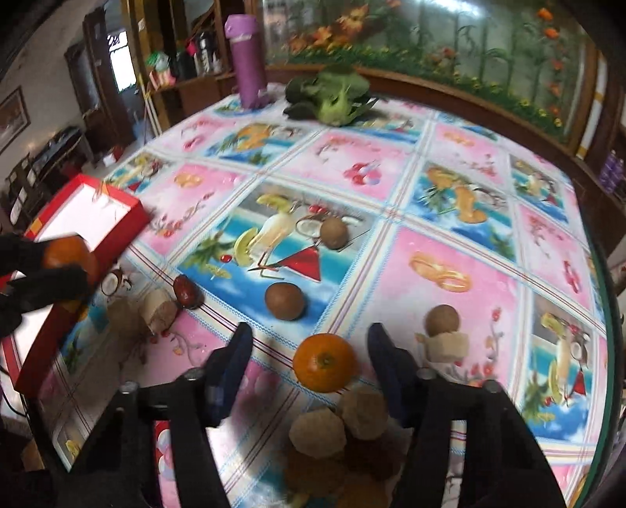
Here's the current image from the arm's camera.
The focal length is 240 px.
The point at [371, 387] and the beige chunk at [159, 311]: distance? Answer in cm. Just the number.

13.9

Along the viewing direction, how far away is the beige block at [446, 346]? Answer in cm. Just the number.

11.3

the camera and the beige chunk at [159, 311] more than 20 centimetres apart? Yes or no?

No.

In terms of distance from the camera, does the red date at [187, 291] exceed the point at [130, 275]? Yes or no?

No.

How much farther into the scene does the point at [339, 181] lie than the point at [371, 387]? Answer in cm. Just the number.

11.2

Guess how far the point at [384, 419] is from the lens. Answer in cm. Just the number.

9.1

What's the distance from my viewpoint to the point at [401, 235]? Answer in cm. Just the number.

18.9

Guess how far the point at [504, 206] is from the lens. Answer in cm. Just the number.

21.6

